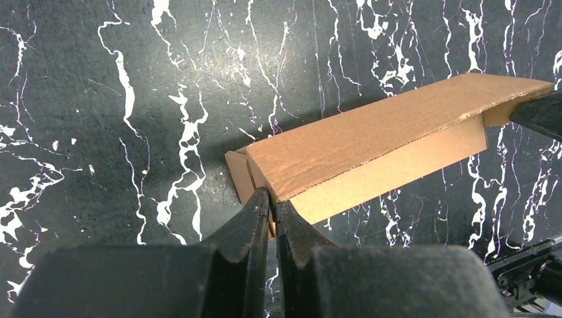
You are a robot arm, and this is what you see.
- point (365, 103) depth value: 28.3 cm.
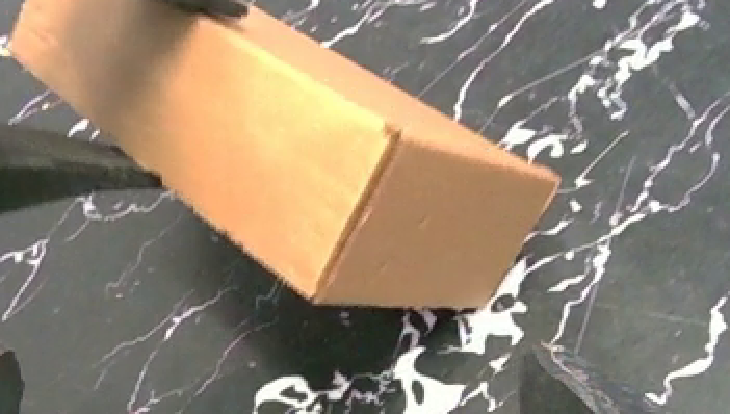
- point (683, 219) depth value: 31.6 cm.
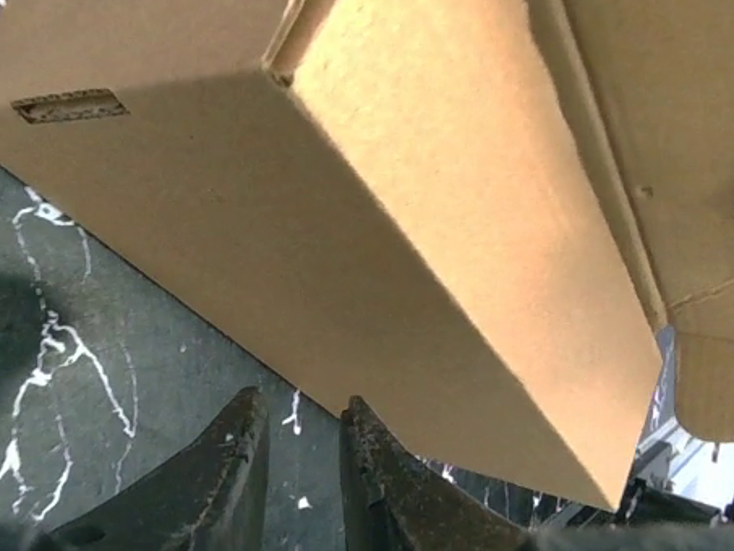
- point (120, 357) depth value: 17.3 cm.
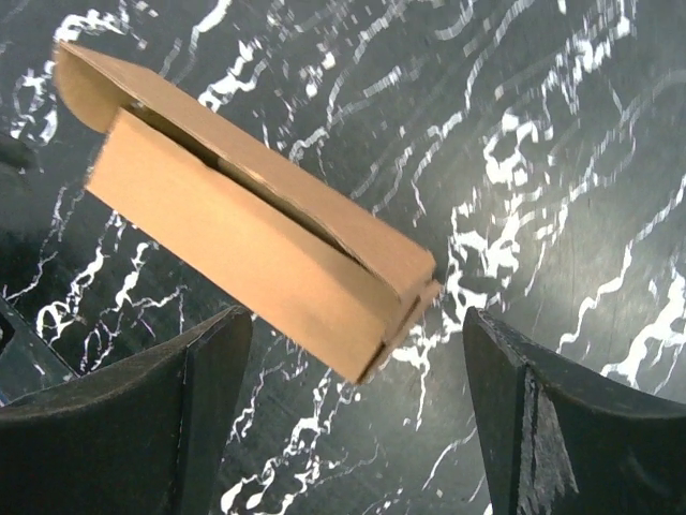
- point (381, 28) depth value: 29.9 cm.
